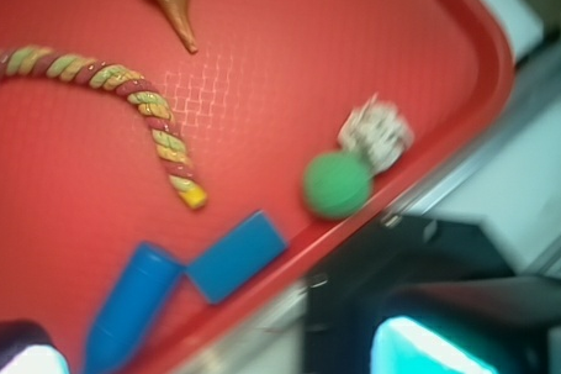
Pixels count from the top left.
Q1. In a top-to-bottom list of what's in the photo, would the green ball be placed after the blue block at column 253, row 245?
A1. no

Q2. Leave the leftmost of the two items and take the other. Which one gets taken, the green ball or the blue block at column 253, row 245?
A2. the green ball

Q3. To line the green ball up horizontally with the blue block at column 253, row 245 in the image, which way should it slide, left or right?
A3. left

